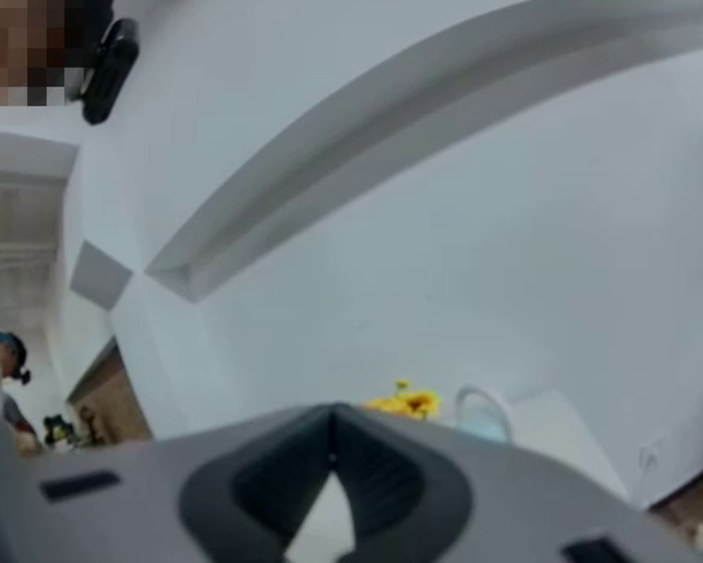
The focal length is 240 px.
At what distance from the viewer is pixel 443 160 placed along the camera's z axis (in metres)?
0.484

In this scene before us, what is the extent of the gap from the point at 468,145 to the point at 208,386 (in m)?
0.993

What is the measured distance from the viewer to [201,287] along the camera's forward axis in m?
0.751

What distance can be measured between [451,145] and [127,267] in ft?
3.187

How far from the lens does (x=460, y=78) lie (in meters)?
0.444

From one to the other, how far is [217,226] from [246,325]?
31.5 cm

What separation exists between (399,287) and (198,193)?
1.728 ft

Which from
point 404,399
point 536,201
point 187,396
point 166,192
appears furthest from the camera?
point 187,396

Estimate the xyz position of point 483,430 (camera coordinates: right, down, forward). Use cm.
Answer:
(13.7, 14.9, 21.0)

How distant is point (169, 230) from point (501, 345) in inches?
34.11

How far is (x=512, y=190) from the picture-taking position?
0.445 metres

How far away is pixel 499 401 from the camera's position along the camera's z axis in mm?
194

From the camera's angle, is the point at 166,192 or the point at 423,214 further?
the point at 166,192

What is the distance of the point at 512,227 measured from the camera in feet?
1.481

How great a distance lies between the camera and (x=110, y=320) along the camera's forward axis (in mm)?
870

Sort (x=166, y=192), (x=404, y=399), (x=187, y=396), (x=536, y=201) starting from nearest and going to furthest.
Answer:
(x=404, y=399) → (x=536, y=201) → (x=166, y=192) → (x=187, y=396)

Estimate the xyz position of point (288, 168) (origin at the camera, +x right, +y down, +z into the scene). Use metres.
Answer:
(-0.151, -0.283, 0.559)

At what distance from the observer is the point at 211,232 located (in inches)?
25.88

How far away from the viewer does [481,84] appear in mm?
435

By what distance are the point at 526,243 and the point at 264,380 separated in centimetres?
77.2

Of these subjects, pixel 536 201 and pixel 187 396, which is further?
pixel 187 396

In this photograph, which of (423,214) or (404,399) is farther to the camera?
(423,214)

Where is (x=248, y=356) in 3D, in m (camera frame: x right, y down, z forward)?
(-0.322, 0.236, 0.701)
